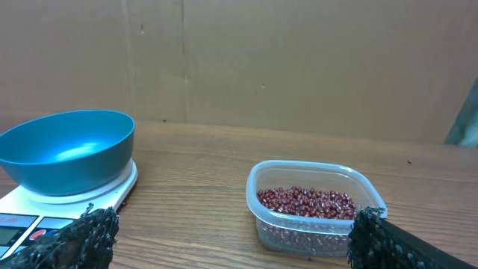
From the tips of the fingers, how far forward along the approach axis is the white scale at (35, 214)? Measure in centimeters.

16.0 cm.

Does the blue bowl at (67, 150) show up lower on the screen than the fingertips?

No.

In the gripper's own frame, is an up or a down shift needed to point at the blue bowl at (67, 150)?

Down.

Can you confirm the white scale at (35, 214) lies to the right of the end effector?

No.

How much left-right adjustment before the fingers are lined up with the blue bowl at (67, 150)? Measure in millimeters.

Left by 279 mm.

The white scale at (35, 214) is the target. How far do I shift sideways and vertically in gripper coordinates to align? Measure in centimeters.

Left by 25.5 cm, down by 14.7 cm.

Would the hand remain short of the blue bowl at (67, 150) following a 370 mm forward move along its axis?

No.

